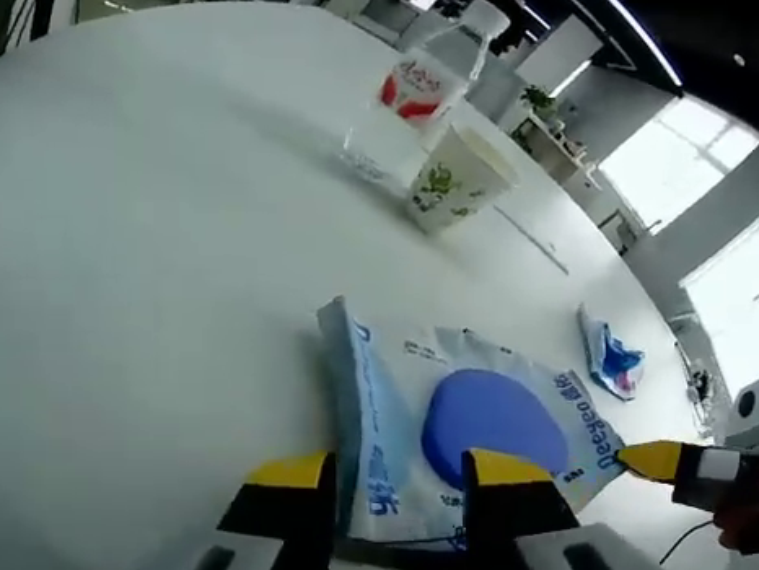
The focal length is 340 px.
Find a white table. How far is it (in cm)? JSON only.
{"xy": [113, 274], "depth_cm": 11.4}
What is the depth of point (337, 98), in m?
0.347
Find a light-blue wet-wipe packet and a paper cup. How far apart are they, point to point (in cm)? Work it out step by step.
Light-blue wet-wipe packet: at (494, 403), depth: about 18.3 cm
Paper cup: at (456, 176), depth: about 24.1 cm
Difference across the image: about 15.1 cm
Depth difference = 24.1 - 18.3 = 5.8 cm
Distance = sqrt(difference across the image^2 + depth difference^2) = sqrt(15.1^2 + 5.8^2) = 16.2 cm
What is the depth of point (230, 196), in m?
0.180
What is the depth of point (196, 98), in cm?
20.5
